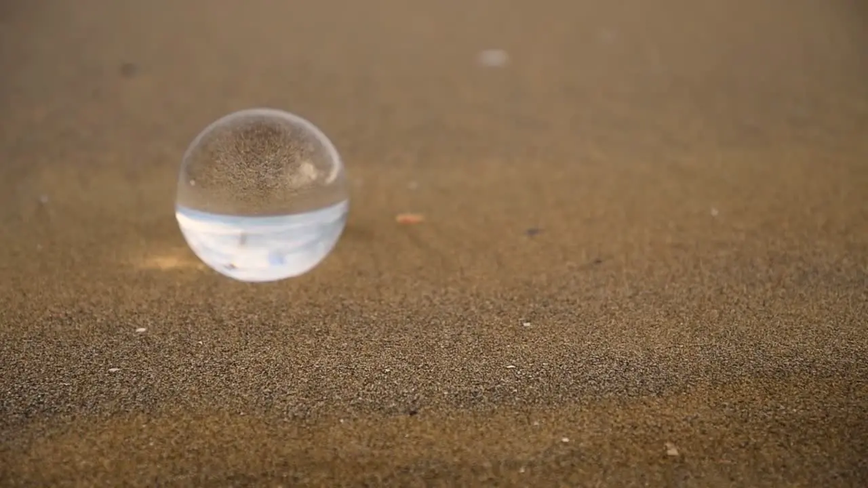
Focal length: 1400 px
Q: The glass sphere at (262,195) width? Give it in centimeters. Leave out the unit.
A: 8.0
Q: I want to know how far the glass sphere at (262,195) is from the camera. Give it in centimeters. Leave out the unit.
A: 64.1
